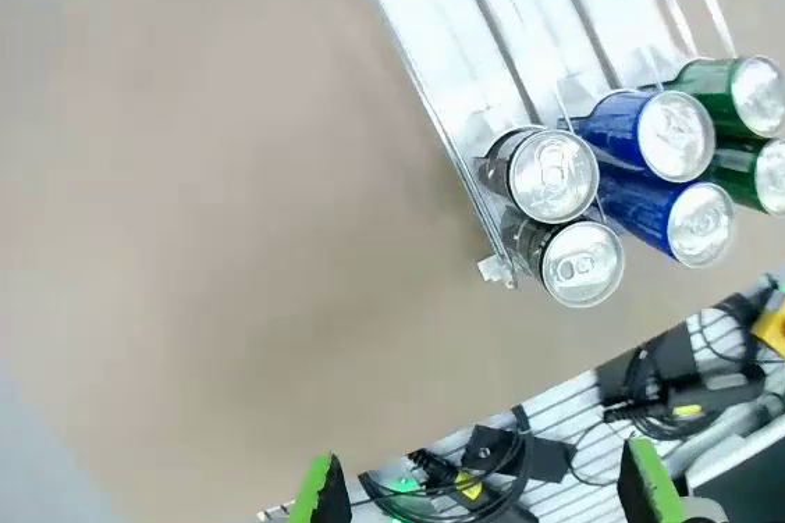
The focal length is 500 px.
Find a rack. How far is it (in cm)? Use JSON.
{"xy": [503, 56], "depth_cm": 34.7}
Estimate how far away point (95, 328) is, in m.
0.39
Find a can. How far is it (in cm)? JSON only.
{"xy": [576, 258], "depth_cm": 28.8}
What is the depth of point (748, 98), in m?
0.24
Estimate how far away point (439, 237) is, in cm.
39.9
